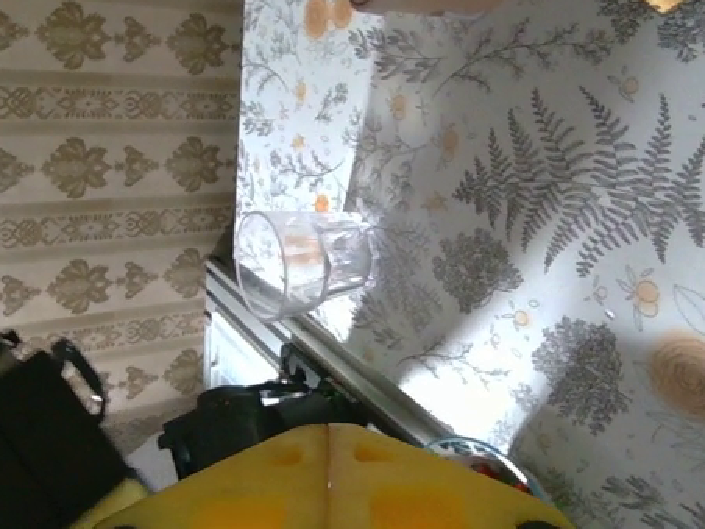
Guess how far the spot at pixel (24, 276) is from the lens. About 65.7 centimetres.
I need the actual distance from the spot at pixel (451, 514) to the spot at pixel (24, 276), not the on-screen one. About 69.4 centimetres.
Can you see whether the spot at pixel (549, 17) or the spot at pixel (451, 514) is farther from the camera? The spot at pixel (549, 17).
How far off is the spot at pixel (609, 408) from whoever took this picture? About 33.0 centimetres.
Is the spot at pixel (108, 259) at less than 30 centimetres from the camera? No.
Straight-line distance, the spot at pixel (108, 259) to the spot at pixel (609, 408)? About 57.1 centimetres.
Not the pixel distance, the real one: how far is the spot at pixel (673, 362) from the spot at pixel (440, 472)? About 26.3 centimetres.
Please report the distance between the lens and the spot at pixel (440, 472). About 7.6 centimetres.
